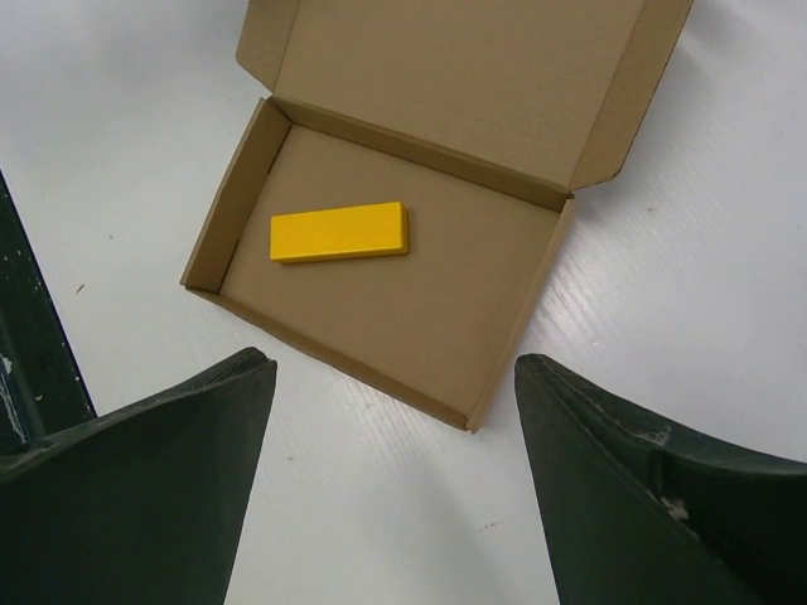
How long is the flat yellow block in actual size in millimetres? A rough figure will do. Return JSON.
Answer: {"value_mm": 90}
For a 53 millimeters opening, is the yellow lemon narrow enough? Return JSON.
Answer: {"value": null}
